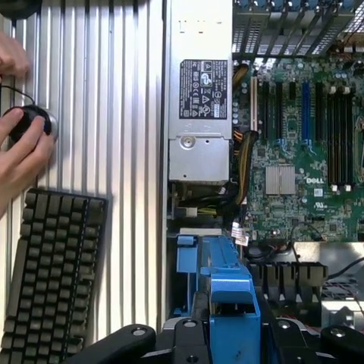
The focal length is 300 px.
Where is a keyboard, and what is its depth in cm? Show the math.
Location: (51, 276)
Opposite edges: (12, 274), (92, 288)
Apparent size = √((92 − 12)² + (288 − 274)²) = 81 px
Real size ≈ 11.7 cm
Distance = focal length × real size ÷ apparent size = 300 × 11.7 ÷ 81 = 43.3 cm
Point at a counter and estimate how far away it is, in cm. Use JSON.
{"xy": [115, 114], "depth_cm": 48.2}
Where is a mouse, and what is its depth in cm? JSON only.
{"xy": [27, 121], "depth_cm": 43.7}
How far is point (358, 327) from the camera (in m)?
0.315
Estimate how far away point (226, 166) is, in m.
0.309
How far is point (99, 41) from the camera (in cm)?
48.5
